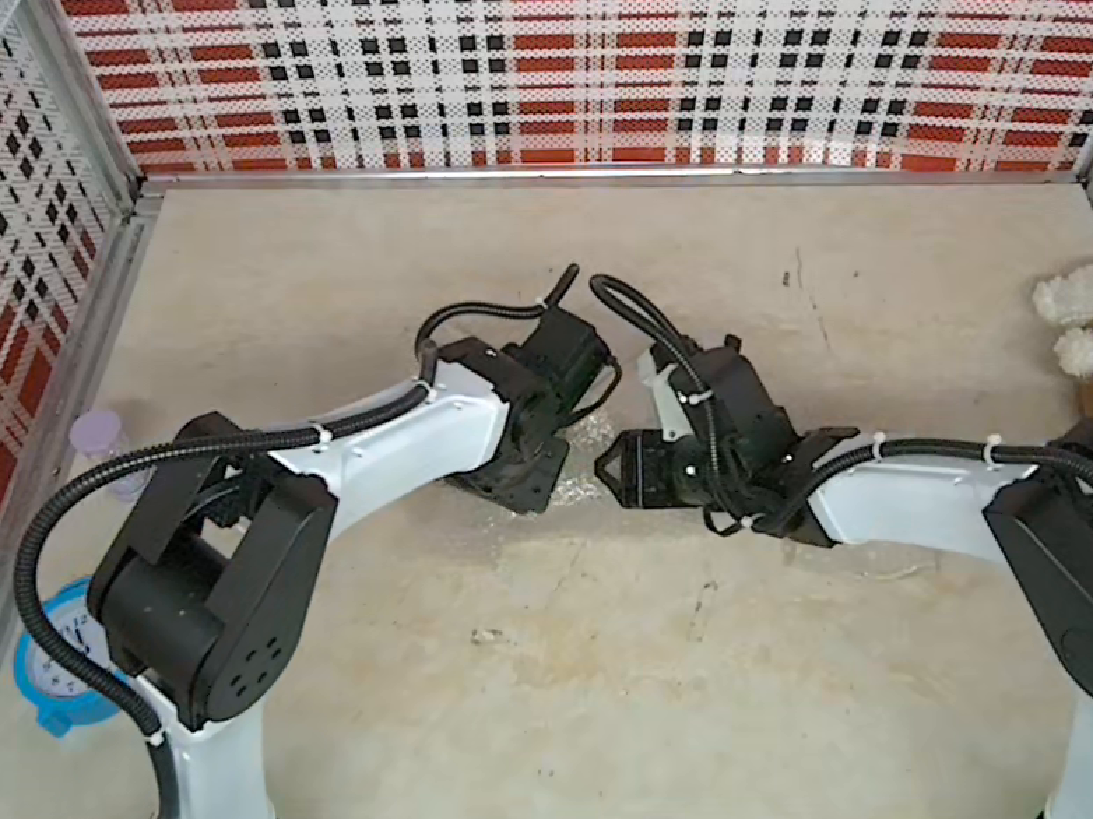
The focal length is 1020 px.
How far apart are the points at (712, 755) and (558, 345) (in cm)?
36.4
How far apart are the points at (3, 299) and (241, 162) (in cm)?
33.4
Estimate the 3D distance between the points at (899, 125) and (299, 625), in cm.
96.2
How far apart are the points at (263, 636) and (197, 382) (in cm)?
61.8
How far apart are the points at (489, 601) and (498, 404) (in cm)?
32.5
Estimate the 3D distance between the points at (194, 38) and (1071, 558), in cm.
98.9
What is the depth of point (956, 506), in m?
0.568
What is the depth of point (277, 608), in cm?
48.8
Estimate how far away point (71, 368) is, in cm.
111.7
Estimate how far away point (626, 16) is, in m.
1.121
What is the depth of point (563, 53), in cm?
116.6
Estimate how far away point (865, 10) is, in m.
1.115
